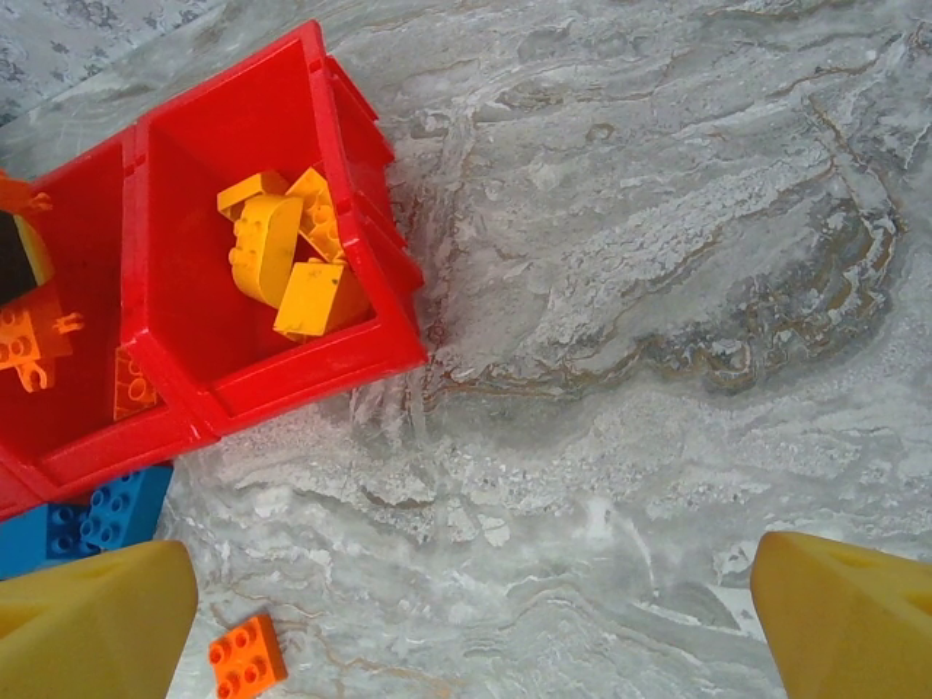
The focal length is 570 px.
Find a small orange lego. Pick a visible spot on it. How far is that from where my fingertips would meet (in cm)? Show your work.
Where the fingertips would meet: at (474, 565), depth: about 9.3 cm
Small orange lego: at (248, 658), depth: about 26.7 cm
Ahead = object depth - fingertip depth = 26.7 - 9.3 = 17.4 cm
Right of the fingertips: about -10.5 cm
Down from the fingertips: about 11.1 cm
Distance = sqrt(ahead^2 + right^2 + down^2) = sqrt(17.4^2 + (-10.5)^2 + 11.1^2) = 23.2 cm
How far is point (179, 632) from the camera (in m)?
0.09
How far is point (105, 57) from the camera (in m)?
0.51
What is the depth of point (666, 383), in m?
0.25
